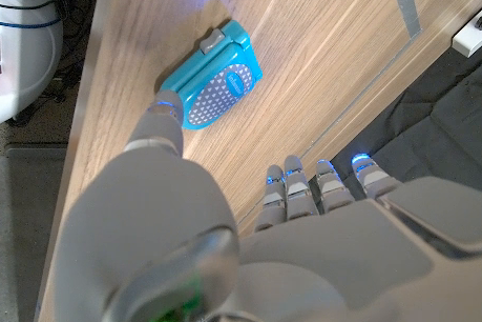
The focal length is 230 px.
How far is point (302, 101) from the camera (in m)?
0.346
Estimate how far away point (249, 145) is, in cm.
35.6
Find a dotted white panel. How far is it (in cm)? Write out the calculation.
Pixel: (212, 100)
Endpoints: (189, 122), (248, 68)
Span in pixels = sqrt((248 - 189)^2 + (122 - 68)^2) = 80 px
True span: about 6.0 cm
Depth = focal length * true span / span in pixels = 230 * 6.0 / 80 = 17.2 cm
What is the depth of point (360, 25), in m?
0.283
